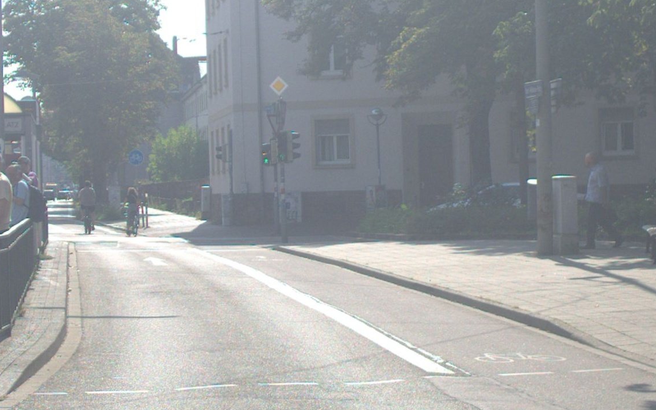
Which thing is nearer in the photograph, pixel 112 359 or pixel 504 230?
pixel 112 359

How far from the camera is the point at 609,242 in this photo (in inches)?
1388

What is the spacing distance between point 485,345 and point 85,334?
4110 millimetres

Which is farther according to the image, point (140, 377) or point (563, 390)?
point (140, 377)

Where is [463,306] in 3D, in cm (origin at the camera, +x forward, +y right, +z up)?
(2421, 167, -124)

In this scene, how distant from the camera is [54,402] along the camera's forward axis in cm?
1391

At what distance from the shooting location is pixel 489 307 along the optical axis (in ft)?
79.0

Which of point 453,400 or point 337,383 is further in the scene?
point 337,383

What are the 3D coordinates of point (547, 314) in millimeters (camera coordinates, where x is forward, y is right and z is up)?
(21463, 2386, -1186)

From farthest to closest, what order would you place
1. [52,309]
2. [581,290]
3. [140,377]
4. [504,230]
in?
[504,230] > [581,290] > [52,309] > [140,377]

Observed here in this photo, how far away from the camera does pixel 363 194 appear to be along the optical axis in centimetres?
6651

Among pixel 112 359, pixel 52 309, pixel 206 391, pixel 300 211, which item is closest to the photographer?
pixel 206 391

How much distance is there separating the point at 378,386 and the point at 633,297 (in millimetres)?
8408

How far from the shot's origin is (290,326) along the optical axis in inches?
835

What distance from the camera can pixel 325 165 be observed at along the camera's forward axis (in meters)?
66.8

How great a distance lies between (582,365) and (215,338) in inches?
162

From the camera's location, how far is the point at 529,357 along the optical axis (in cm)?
1764

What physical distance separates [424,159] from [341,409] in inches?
2062

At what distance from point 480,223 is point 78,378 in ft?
91.3

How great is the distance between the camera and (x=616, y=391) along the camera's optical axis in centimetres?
1496

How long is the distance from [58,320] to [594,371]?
6.40m

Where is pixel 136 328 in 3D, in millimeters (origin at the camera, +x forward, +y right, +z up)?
(21012, -2042, -1309)

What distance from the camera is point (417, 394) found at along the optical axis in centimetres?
1475
